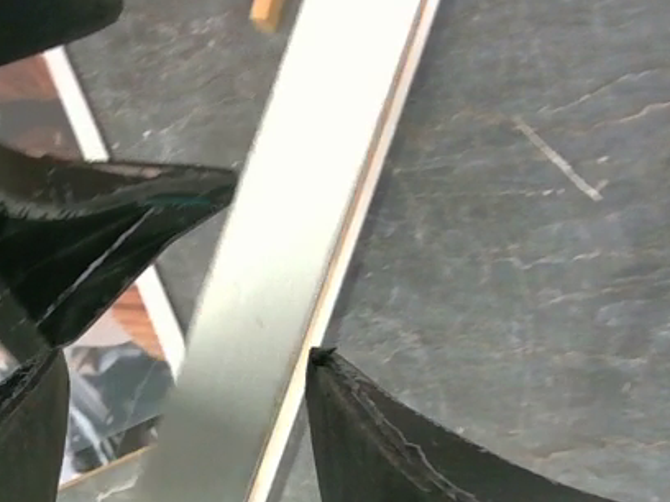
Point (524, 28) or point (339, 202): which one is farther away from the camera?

Point (524, 28)

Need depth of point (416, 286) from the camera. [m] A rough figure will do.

0.46 meters

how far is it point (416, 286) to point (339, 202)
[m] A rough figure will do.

0.32 meters

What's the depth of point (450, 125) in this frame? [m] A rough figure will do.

0.47 meters

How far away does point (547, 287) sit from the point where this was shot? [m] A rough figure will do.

0.45 meters

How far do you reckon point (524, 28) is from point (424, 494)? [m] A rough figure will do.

0.44 meters

